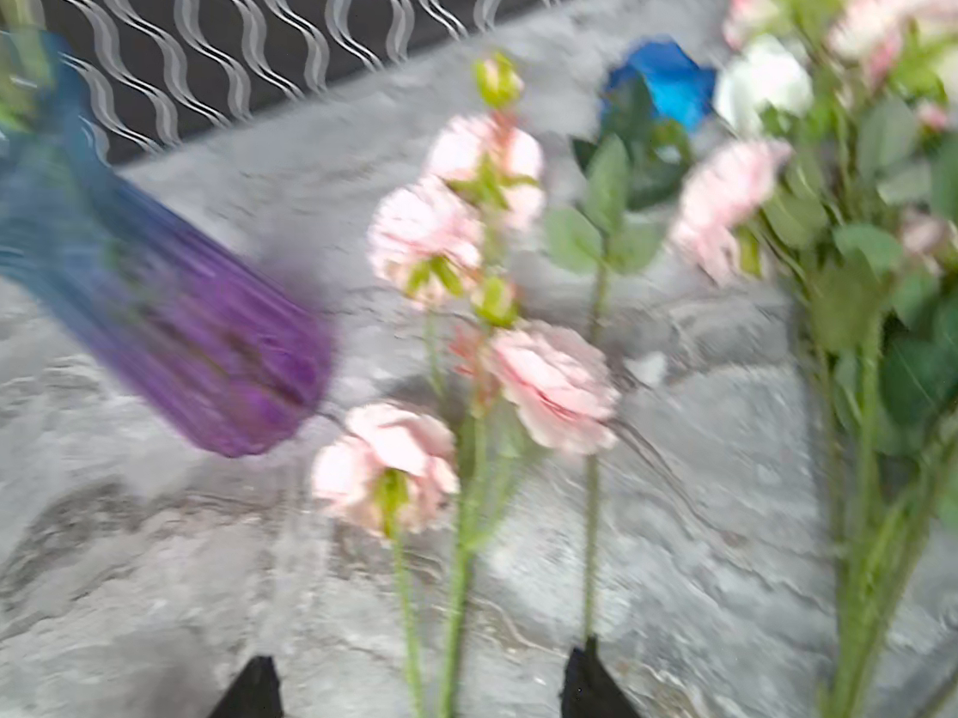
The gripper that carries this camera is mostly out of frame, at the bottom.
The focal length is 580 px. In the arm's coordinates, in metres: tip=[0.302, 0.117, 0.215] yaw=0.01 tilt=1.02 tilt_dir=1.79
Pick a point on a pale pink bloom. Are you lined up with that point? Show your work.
Pale pink bloom: pixel (549, 371)
Spot straight below the gripper: (567, 710)
Gap right in the picture ≈ 0.011 m (measured parallel to the ground, though from here the point appears left of the landing spot)
Gap up in the picture ≈ 0.137 m
Picture right, in the arm's axes = (cos(yaw), sin(yaw)) = (cos(0.01), sin(0.01)) = (1.000, 0.010)
Picture up, in the arm's axes = (-sin(yaw), cos(yaw)) = (-0.010, 1.000)
Move = gap right × picture right + gap up × picture up = 0.011 × (1.000, 0.010) + 0.137 × (-0.010, 1.000) = (0.010, 0.137) m
New position = tip + move = (0.302, 0.117) + (0.010, 0.137) = (0.312, 0.254) m
Length of the move = √(0.010² + 0.137²) = 0.137 m
Lined up (within 0.02 m)? 0.137 ≥ 0.02, so no
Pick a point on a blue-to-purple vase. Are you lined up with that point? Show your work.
Blue-to-purple vase: pixel (194, 328)
Spot straight below the gripper: (567, 710)
Gap right in the picture ≈ -0.163 m
Gap up in the picture ≈ 0.161 m
Picture right, in the arm's axes = (cos(yaw), sin(yaw)) = (cos(0.01), sin(0.01)) = (1.000, 0.010)
Picture up, in the arm's axes = (-sin(yaw), cos(yaw)) = (-0.010, 1.000)
Move = gap right × picture right + gap up × picture up = -0.163 × (1.000, 0.010) + 0.161 × (-0.010, 1.000) = (-0.165, 0.159) m
New position = tip + move = (0.302, 0.117) + (-0.165, 0.159) = (0.137, 0.276) m
Length of the move = √((-0.165)² + 0.159²) = 0.229 m
Lined up (within 0.02 m)? 0.229 ≥ 0.02, so no
